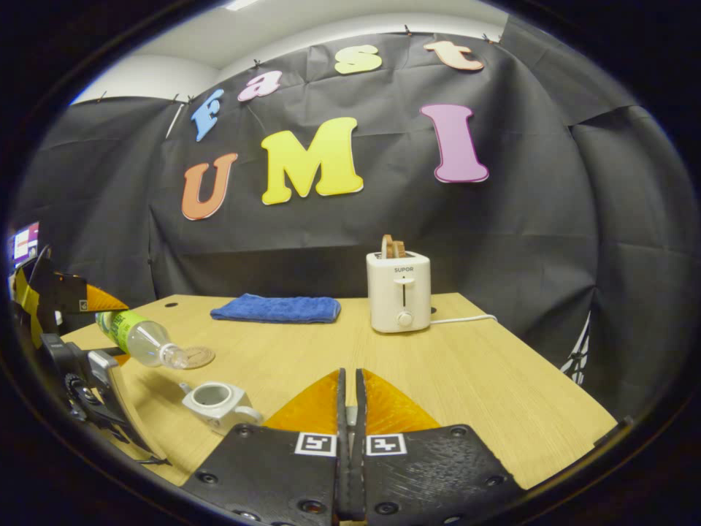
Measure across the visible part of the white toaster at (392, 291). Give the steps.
Real size ≈ 12.3 cm
Endpoints: (368, 293), (430, 290)
Size in the image = sqrt((430 - 368)^2 + (293 - 290)^2) = 62 px
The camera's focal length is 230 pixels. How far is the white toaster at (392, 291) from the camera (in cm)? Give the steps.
Distance from the camera = focal length * real size / size in the image = 230 * 12.3 / 62 = 45.6 cm
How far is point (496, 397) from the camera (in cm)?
20.5
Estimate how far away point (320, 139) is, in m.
0.650
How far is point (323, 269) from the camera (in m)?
0.700
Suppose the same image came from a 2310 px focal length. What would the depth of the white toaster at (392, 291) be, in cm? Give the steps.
Distance from the camera = focal length * real size / size in the image = 2310 * 12.3 / 62 = 458.3 cm
